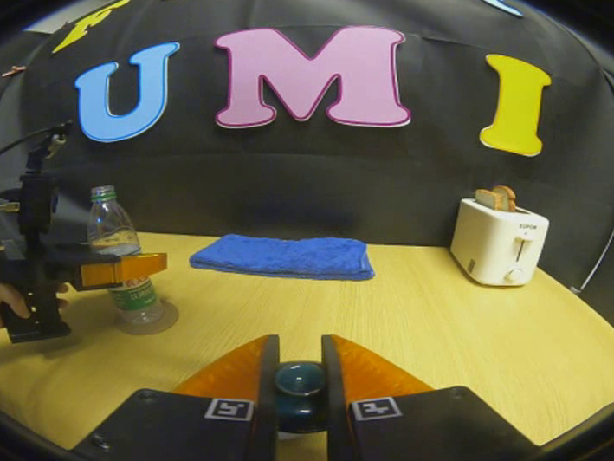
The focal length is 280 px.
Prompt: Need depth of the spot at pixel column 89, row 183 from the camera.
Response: It's 62.4 cm away.

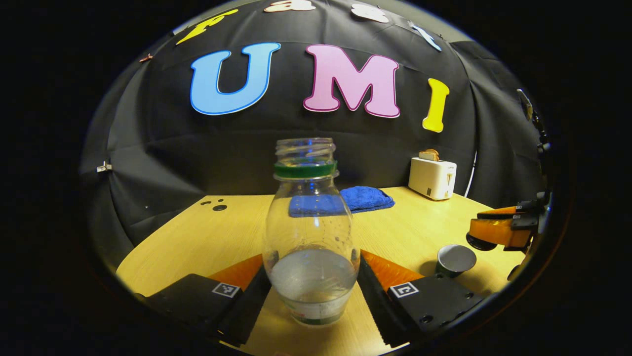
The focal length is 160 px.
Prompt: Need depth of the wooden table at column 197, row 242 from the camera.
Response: It's 26.5 cm away.

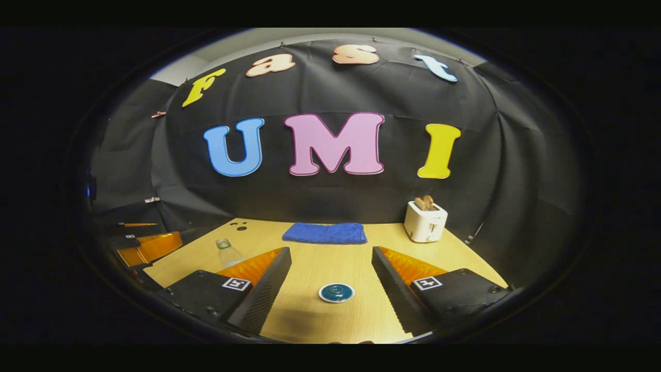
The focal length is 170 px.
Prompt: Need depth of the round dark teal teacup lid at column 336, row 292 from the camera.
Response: It's 34.9 cm away.

